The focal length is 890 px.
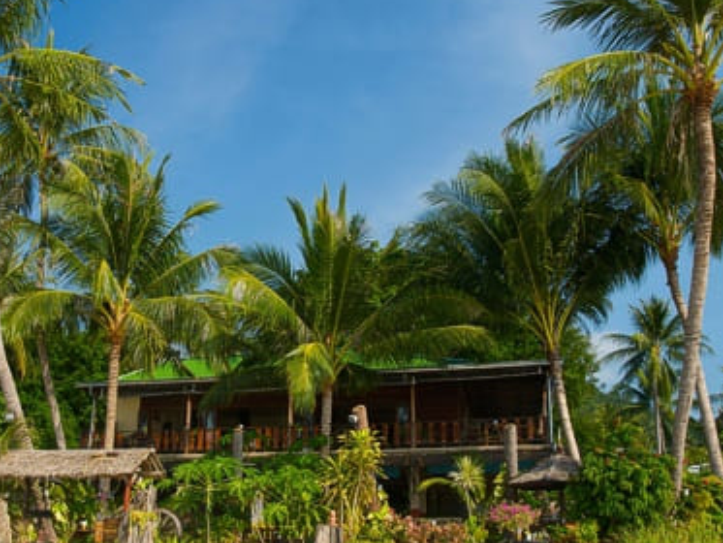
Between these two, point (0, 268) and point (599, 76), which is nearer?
point (599, 76)

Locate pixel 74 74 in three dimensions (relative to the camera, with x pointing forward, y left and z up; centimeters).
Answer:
(1714, 557, 381)

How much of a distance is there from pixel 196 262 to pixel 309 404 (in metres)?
4.28

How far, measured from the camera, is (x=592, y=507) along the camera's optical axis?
14.2 m

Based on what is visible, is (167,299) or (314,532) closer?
(314,532)

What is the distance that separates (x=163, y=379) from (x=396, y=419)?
6531 millimetres

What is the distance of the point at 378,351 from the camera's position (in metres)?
20.5

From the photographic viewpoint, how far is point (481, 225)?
68.8ft

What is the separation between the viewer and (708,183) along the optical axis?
613 inches

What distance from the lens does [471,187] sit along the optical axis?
2065 centimetres

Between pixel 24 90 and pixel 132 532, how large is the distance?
11.3m

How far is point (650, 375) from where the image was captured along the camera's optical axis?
4222 cm

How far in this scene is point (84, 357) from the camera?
2966 centimetres

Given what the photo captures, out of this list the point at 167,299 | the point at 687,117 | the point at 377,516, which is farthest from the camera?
the point at 167,299

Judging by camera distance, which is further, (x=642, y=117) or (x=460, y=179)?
(x=460, y=179)

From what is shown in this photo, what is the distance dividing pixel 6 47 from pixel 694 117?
13.1 metres

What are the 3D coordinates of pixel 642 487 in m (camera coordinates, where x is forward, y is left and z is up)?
(13.93, -4.34, -3.35)

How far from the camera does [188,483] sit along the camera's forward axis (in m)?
15.1

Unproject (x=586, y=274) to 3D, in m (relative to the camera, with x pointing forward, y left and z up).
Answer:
(20.75, -5.15, -0.08)

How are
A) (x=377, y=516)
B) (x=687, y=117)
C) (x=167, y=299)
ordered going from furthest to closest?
(x=167, y=299) > (x=687, y=117) > (x=377, y=516)

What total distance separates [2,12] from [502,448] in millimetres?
14168

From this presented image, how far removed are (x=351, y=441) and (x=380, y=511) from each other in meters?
1.23

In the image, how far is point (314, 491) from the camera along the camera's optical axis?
557 inches
